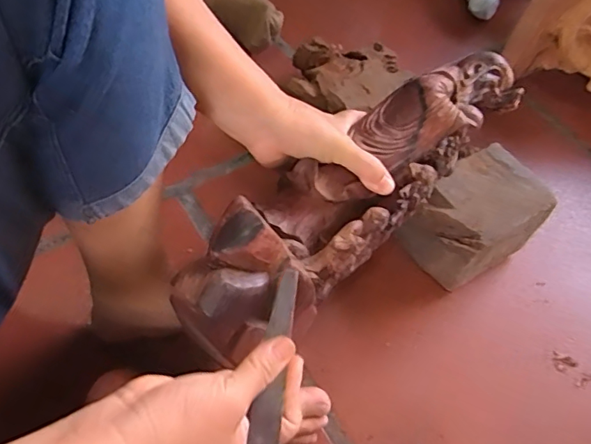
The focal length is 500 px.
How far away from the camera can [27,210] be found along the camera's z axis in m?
0.297

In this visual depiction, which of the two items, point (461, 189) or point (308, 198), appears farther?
point (461, 189)

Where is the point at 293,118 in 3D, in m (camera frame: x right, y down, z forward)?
(-0.001, -0.079, 0.383)

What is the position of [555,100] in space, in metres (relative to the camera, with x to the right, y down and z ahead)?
(0.397, -0.185, 0.763)

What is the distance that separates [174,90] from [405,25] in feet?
2.114

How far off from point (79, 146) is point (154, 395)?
143 mm

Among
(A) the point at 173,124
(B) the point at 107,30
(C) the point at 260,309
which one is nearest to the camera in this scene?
(B) the point at 107,30

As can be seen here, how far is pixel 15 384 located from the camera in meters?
0.467

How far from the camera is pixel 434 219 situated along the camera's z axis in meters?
0.512

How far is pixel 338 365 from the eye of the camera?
51.2cm

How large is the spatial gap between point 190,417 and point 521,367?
38.2 cm

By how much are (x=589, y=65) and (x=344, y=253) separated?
1.643 feet

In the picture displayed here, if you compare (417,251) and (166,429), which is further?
(417,251)

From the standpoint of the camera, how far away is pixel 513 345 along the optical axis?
53.1cm

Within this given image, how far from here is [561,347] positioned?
1.735 feet

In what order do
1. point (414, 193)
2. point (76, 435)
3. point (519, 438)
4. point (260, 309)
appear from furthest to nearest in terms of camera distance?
point (519, 438), point (414, 193), point (260, 309), point (76, 435)

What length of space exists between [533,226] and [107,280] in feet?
1.411

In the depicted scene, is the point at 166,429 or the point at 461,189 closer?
the point at 166,429

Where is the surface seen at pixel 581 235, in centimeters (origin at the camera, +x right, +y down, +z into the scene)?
(34.9, 1.7, 61.2)

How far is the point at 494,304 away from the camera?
1.825 ft

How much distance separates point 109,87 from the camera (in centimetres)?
24.6

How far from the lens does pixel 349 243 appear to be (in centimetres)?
38.5

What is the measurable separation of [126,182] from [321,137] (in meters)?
0.153
